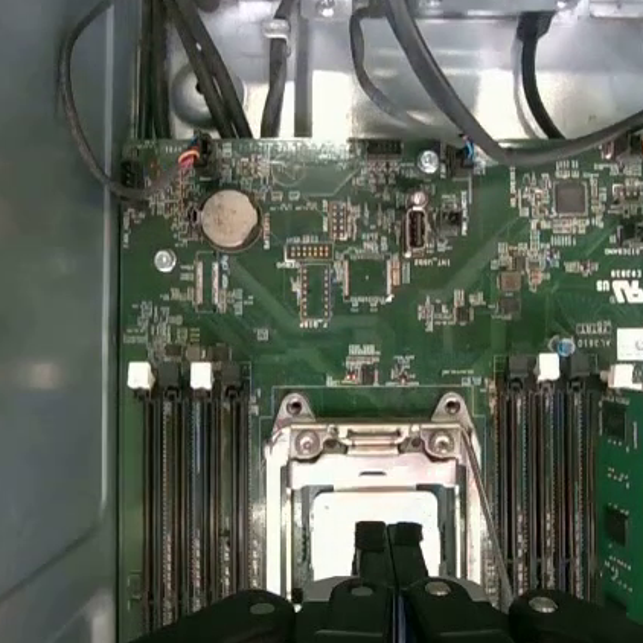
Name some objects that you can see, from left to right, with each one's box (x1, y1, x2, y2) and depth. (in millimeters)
black RAM slot: [142, 396, 163, 632]; 210 mm
black RAM slot: [171, 392, 194, 617]; 210 mm
black RAM slot: [189, 390, 215, 611]; 210 mm
black RAM slot: [227, 381, 250, 591]; 209 mm
black cable: [349, 8, 431, 131]; 233 mm
black RAM slot: [497, 378, 527, 591]; 211 mm
black cable: [517, 12, 564, 140]; 225 mm

